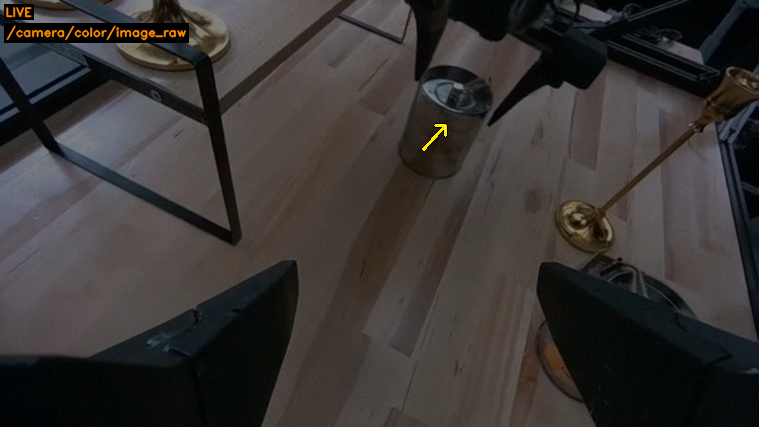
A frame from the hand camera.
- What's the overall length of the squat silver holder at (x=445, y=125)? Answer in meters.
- about 0.116 metres
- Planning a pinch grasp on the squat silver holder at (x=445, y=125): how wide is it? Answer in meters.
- about 0.071 metres
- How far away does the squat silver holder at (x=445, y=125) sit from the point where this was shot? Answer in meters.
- about 0.370 metres
